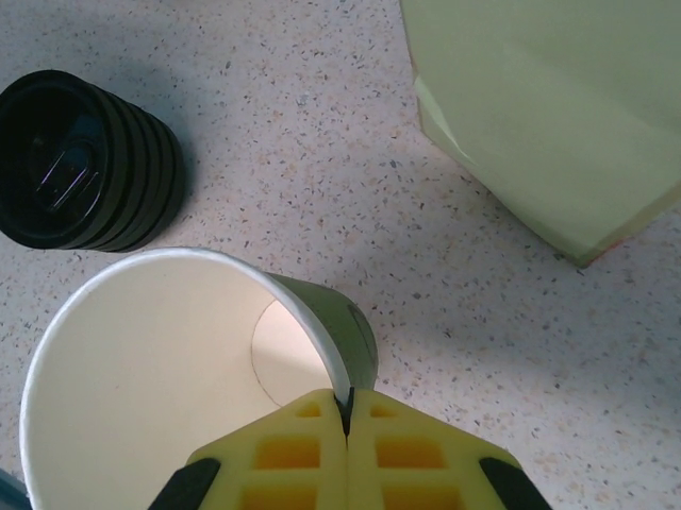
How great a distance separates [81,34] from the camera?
1.046 feet

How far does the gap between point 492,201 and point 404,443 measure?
17.1cm

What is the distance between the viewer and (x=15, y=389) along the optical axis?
274 mm

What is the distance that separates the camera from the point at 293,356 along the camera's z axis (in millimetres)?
191

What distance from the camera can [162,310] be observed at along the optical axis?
5.12 inches

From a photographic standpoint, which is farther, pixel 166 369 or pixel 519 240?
pixel 519 240

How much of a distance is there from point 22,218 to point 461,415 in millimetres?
245

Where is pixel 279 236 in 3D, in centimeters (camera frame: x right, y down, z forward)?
(-3.6, -1.3, 24.3)

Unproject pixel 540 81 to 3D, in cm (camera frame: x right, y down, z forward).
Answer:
(4.9, -4.5, 10.3)

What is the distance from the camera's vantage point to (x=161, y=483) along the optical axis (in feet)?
0.429

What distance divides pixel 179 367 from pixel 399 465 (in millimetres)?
104

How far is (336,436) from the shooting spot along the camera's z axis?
0.228 feet

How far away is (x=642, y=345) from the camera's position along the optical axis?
18.6cm

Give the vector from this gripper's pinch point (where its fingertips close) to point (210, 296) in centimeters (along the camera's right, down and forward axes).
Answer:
(-4.7, -2.2, 5.1)

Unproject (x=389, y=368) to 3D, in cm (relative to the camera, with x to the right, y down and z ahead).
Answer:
(2.5, 5.6, 21.3)

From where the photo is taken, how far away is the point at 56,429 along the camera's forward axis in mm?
109

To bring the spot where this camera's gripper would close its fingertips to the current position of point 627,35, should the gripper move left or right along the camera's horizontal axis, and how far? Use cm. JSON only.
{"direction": "right", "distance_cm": 5.1}

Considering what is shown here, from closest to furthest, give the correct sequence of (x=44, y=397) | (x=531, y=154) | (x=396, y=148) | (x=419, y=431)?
(x=419, y=431) → (x=44, y=397) → (x=531, y=154) → (x=396, y=148)

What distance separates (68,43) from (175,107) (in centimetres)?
12.6

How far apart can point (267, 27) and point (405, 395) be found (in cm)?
24.5

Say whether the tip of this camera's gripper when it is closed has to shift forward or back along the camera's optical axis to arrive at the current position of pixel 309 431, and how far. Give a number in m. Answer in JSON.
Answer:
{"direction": "back", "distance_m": 0.021}

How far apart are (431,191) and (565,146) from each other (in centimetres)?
10.6

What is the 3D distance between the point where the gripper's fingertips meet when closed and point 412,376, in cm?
12.4

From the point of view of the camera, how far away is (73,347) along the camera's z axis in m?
0.110

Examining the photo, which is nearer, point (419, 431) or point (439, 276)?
point (419, 431)

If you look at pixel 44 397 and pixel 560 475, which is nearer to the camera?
pixel 44 397

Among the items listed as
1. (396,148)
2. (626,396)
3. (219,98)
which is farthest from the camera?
(219,98)
